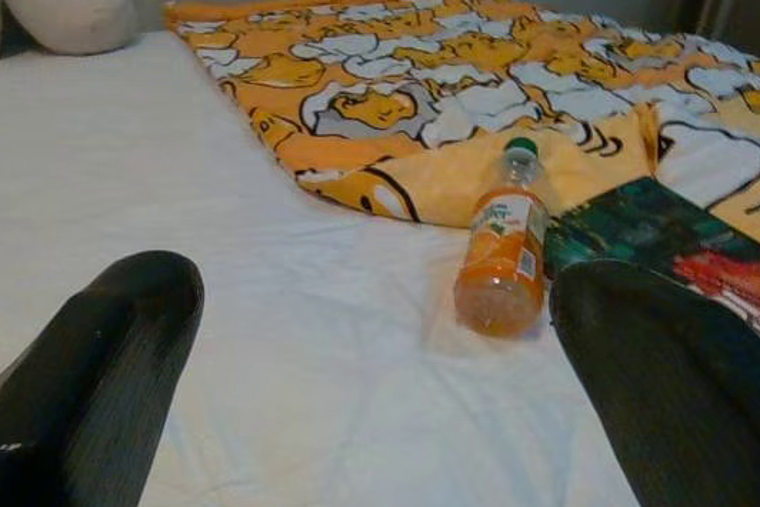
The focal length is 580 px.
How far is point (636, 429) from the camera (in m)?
0.08
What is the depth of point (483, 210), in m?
0.41
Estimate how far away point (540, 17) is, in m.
1.07
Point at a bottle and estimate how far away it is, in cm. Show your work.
Location: (505, 243)
Edges: (471, 237), (545, 240)
Span in pixels = √((545 - 471)² + (240 - 237)²) = 74 px
Physical span ≈ 4.9 cm
Distance = focal length · physical span / span in pixels = 580 · 4.9 / 74 = 38.4 cm
